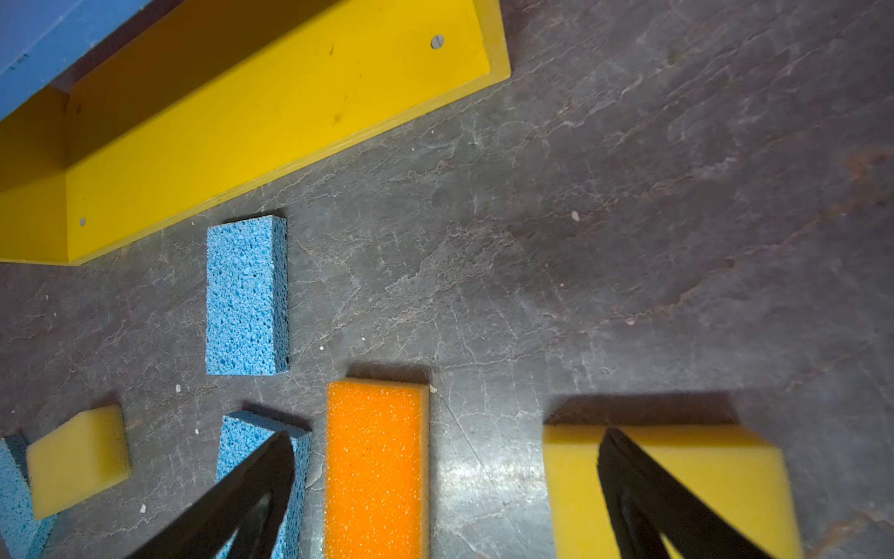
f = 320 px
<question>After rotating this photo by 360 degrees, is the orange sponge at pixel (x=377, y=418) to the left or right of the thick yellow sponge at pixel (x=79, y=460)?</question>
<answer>right</answer>
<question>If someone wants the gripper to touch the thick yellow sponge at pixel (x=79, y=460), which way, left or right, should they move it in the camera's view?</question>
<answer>left</answer>
